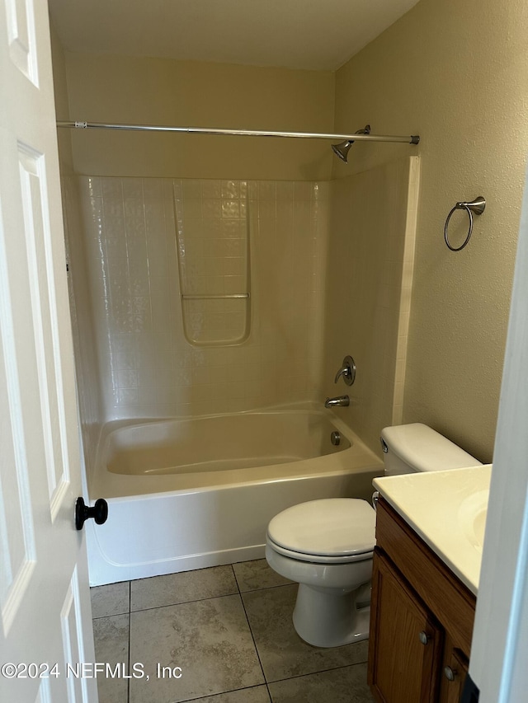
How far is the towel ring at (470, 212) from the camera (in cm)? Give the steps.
Edges: (479, 196), (451, 251)
Physical span: about 20.6 cm
Span in pixels = sqrt((479 - 451)^2 + (251 - 196)^2) = 62 px
Focal length: about 500 px
Depth = focal length * physical span / span in pixels = 500 * 20.6 / 62 = 166.1 cm
